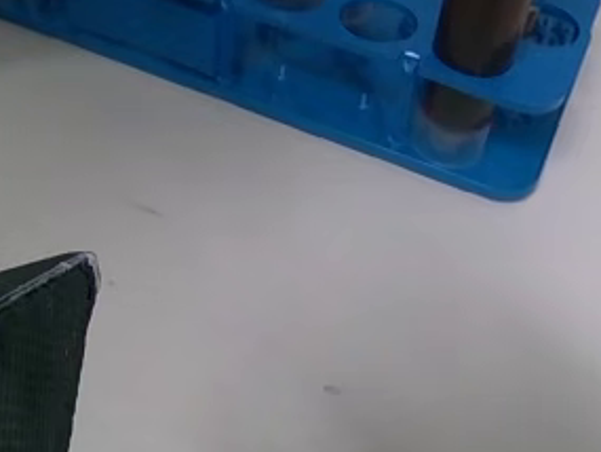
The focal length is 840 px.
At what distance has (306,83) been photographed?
1.051ft

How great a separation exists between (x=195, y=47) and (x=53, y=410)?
25.4 centimetres

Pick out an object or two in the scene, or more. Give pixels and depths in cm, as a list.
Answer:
- blue rack [279, 60]: 32.6 cm

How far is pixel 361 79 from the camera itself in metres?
0.319

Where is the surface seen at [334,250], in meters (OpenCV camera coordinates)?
(0.011, 0.008, 0.276)

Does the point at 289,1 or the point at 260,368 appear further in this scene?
the point at 289,1

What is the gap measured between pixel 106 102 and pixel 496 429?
7.20 inches

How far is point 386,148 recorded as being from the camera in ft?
0.995

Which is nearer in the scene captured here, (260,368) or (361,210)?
(260,368)

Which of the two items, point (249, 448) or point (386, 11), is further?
point (386, 11)

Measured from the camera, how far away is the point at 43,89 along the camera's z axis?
0.316m

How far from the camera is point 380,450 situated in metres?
0.226

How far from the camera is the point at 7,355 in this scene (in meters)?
0.075

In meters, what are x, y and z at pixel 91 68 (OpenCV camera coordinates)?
(-0.081, -0.061, 0.329)

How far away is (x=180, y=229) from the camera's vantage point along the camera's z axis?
0.275 m

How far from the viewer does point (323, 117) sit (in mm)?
312

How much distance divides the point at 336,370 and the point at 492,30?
116 millimetres

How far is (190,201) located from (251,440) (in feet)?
0.301
